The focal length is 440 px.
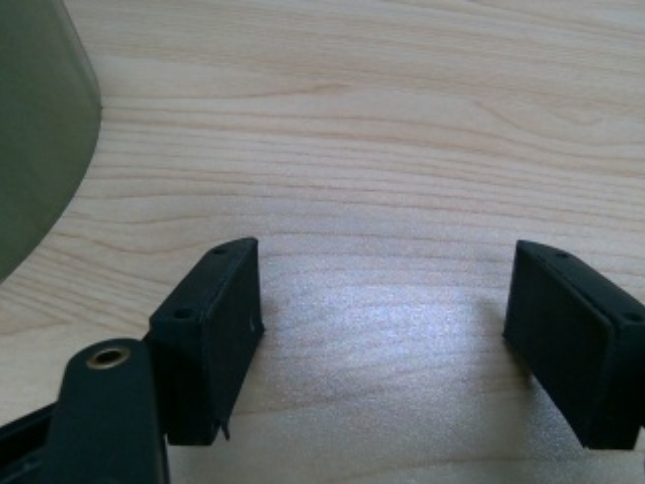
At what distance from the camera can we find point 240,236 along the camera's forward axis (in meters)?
0.121

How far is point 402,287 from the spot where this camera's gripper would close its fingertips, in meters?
0.006

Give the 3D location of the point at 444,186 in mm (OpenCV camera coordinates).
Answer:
(36, -16, 128)

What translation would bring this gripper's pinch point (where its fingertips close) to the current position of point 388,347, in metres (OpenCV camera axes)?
(0.000, 0.017, -0.007)

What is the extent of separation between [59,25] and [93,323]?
0.073 m

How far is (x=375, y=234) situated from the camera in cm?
12.0

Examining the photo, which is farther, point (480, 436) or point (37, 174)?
point (37, 174)

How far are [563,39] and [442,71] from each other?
53mm

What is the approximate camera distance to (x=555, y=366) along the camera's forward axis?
74 millimetres

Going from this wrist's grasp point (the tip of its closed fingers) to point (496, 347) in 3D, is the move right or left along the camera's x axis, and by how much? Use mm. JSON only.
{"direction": "right", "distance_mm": 27}

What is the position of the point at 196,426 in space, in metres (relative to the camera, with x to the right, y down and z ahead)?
(-0.020, 0.029, 0.069)

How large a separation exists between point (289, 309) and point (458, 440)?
1.93 inches

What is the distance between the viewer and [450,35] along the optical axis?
0.536 ft

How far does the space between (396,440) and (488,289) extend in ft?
0.146

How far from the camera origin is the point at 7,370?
4.12 inches

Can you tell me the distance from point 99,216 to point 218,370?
7.7 centimetres

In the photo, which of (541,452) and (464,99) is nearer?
(541,452)

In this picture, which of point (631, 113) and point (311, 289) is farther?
point (631, 113)

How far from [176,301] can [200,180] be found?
6.8cm

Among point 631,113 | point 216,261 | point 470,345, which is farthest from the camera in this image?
point 631,113

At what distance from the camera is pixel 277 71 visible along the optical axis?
6.10 inches

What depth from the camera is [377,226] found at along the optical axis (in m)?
0.121

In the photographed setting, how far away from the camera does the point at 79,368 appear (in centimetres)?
6.2

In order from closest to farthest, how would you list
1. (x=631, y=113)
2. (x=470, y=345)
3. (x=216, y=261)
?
(x=216, y=261) → (x=470, y=345) → (x=631, y=113)

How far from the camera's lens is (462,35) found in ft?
0.535

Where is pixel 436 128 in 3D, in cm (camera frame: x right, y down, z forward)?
(3.7, -3.7, 14.0)

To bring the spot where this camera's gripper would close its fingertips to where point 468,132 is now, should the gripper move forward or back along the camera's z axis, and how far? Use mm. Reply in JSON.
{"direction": "forward", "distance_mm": 27}
